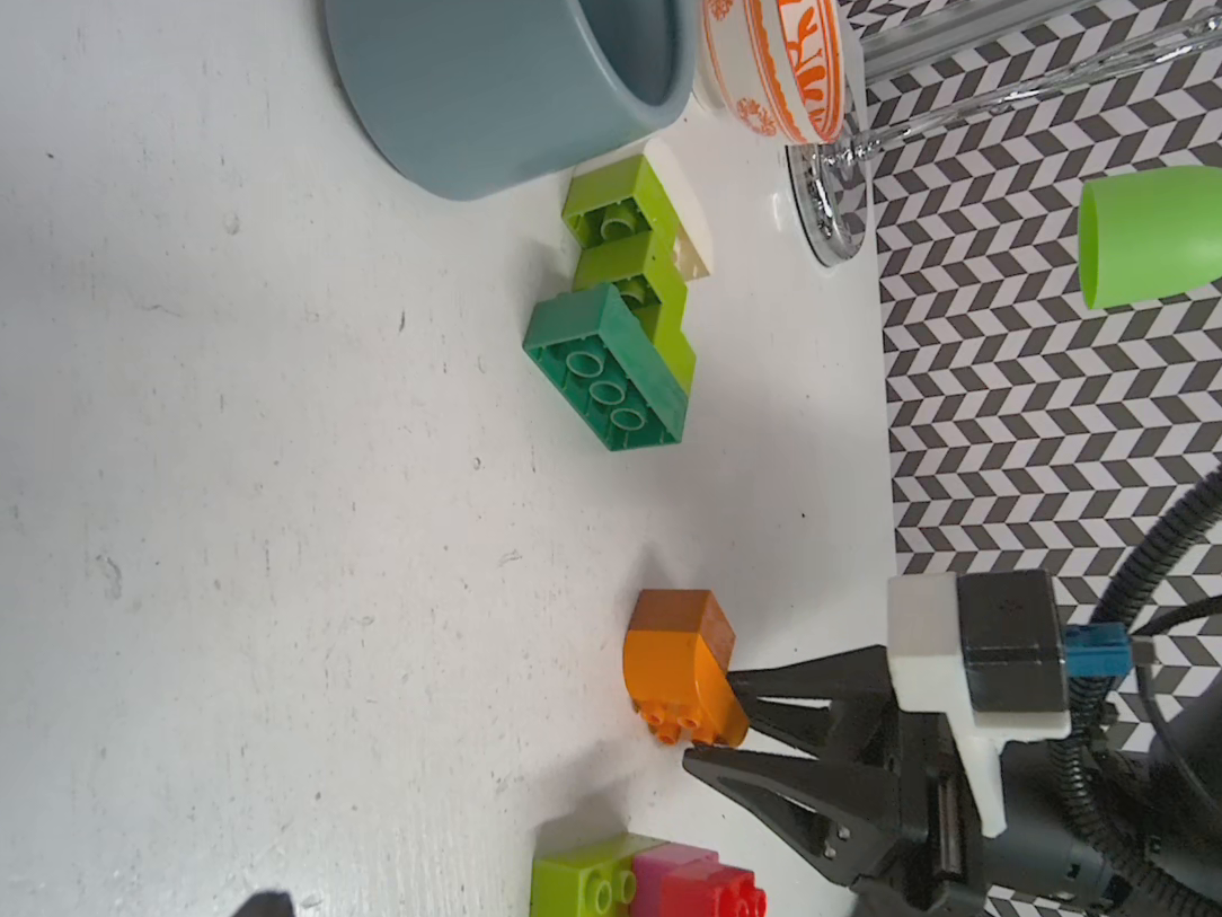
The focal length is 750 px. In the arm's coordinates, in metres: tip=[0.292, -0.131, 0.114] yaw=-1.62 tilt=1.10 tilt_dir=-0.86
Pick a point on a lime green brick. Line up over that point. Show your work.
Lime green brick: at (584, 884)
Going straight down, the gripper lands at: (138, 808)
Gap right in the picture ≈ 0.139 m
Gap up in the picture ≈ -0.042 m
Picture right, in the arm's axes = (cos(yaw), sin(yaw)) = (cos(-1.62), sin(-1.62)) = (-0.049, -0.999)
Picture up, in the arm's axes = (-sin(yaw), cos(yaw)) = (0.999, -0.049)
Move = gap right × picture right + gap up × picture up = 0.139 × (-0.049, -0.999) + (-0.042) × (0.999, -0.049) = (-0.049, -0.137) m
New position = tip + move = (0.292, -0.131) + (-0.049, -0.137) = (0.243, -0.268) m
Distance to move = √((-0.049)² + (-0.137)²) = 0.145 m
Already lined up (within 0.02 m)? 0.145 ≥ 0.02, so no
